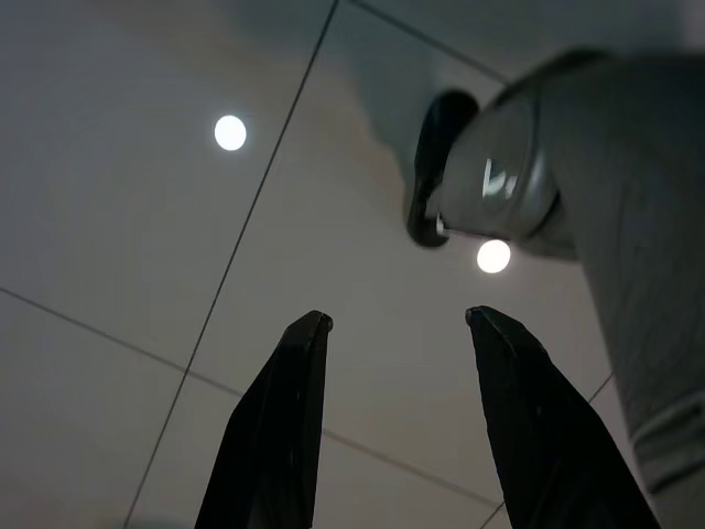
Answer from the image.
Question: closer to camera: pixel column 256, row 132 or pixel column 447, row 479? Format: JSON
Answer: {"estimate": "pixel column 256, row 132"}

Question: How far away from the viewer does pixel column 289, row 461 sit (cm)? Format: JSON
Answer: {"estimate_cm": 6.8}

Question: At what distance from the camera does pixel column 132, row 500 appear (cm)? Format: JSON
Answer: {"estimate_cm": 81.8}

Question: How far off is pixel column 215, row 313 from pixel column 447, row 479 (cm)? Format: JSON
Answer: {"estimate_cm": 45.8}

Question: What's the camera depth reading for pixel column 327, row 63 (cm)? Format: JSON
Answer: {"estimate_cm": 55.1}

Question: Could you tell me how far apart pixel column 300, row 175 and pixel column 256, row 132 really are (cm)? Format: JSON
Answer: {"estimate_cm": 7.7}

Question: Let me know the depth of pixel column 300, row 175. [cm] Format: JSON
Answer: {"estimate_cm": 59.4}

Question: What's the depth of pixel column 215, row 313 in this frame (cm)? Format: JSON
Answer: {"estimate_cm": 66.8}

